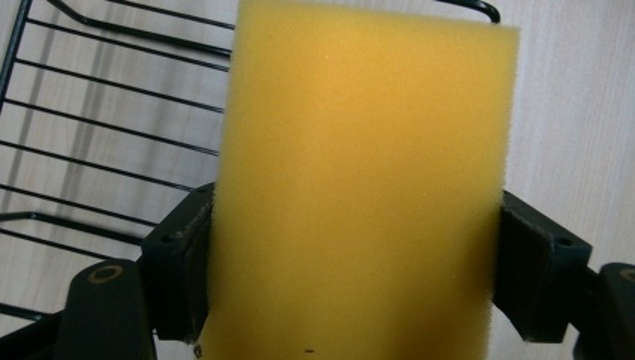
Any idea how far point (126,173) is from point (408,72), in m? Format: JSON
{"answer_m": 0.155}
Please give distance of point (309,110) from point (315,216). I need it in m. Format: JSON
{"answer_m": 0.022}
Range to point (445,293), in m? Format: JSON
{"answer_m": 0.073}
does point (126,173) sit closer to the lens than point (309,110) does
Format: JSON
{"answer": false}
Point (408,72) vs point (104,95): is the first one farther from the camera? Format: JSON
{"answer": false}
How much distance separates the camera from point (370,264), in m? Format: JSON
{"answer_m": 0.071}
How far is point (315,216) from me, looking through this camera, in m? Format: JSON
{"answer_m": 0.069}
